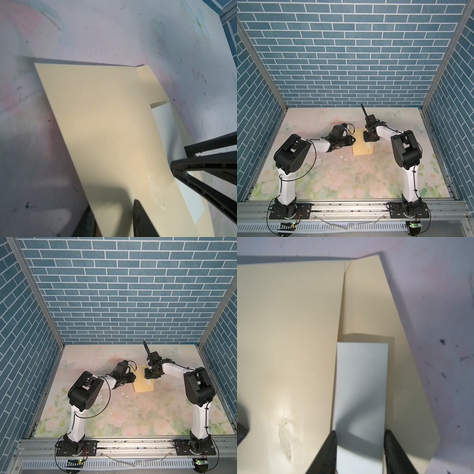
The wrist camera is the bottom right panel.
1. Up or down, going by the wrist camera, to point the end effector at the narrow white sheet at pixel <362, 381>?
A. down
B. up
B.
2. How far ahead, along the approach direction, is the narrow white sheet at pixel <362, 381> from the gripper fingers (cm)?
1.3 cm.
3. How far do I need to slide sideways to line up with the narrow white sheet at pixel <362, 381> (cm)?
0.4 cm to the right.
